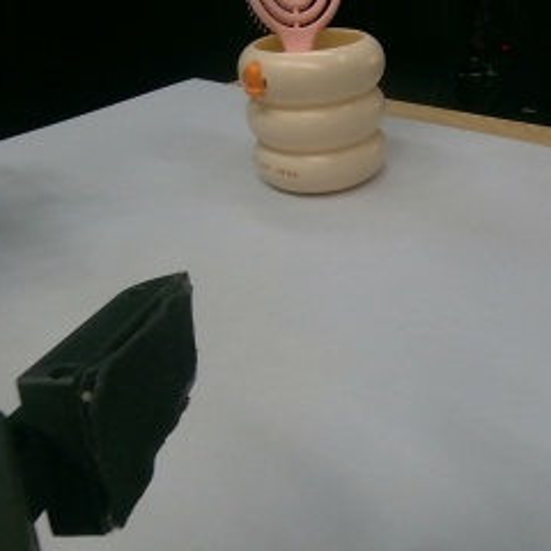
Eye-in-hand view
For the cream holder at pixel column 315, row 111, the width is 10 cm.
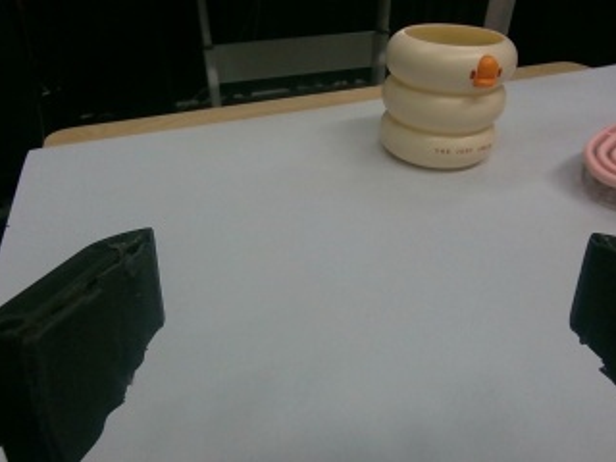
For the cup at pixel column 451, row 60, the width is 10 cm.
